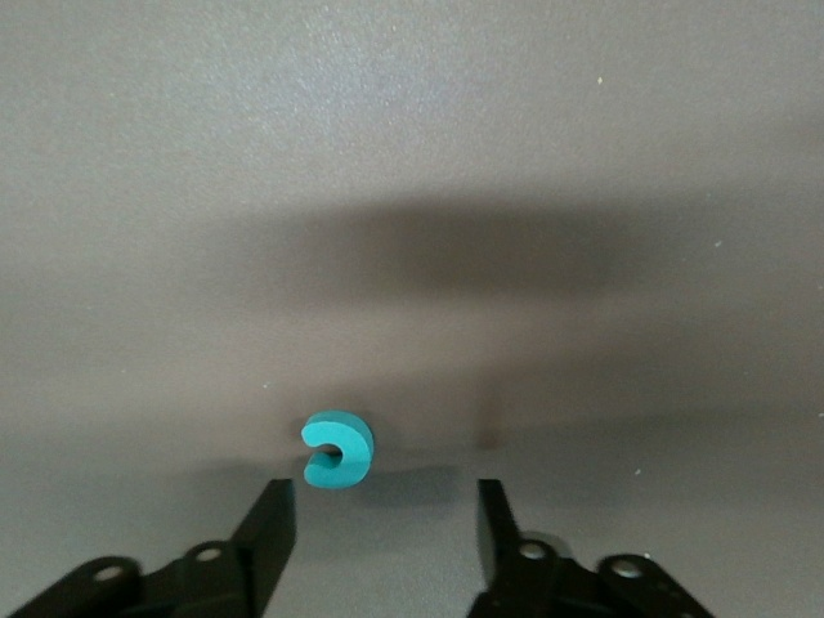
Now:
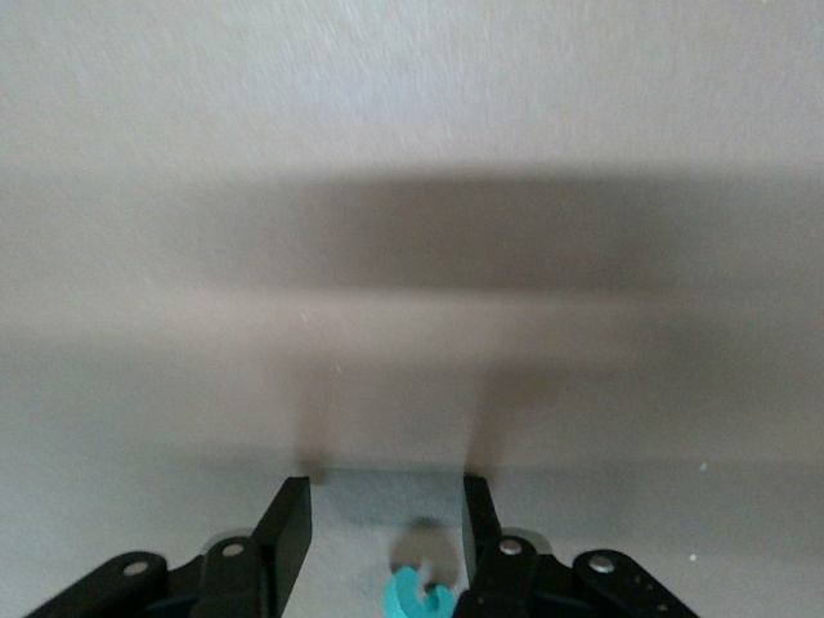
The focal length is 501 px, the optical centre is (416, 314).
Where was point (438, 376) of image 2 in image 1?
[389, 422]
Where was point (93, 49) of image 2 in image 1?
[57, 186]
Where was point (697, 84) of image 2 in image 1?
[562, 152]
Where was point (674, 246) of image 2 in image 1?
[571, 285]
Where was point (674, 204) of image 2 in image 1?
[563, 250]
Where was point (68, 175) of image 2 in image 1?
[46, 290]
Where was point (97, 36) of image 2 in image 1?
[60, 175]
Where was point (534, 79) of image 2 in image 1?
[427, 164]
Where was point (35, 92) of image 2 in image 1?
[11, 226]
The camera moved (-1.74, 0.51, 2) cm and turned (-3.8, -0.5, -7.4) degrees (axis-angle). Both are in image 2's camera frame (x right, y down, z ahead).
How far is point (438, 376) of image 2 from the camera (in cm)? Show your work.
In image 1: (389, 422)
Lens distortion: small
With the camera's turn undone = (389, 422) rotated by (3.8, 0.5, 7.4) degrees = (382, 384)
Parallax in x = 382 - 438 = -56 px
Pixels from centre = 382 - 416 = -34 px
Depth = (focal length * move right - pixels from centre * move ahead) / parallax = (501 * (-1.74) - (-34) * 2) / (-56) = (-871.74 - (-68)) / (-56) = -803.74 / (-56) = 14.4 cm
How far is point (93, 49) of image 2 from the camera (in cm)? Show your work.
In image 1: (57, 186)
Lens distortion: small
With the camera's turn undone = (57, 186) rotated by (3.8, 0.5, 7.4) degrees = (77, 105)
Parallax in y = 105 - 49 = 56 px
Pixels from centre = 105 - 314 = -209 px
Depth = (focal length * move down - pixels from centre * move ahead) / parallax = (501 * 0.51 - (-209) * 2) / 56 = (255.51 - (-418)) / 56 = 673.51 / 56 = 12.0 cm
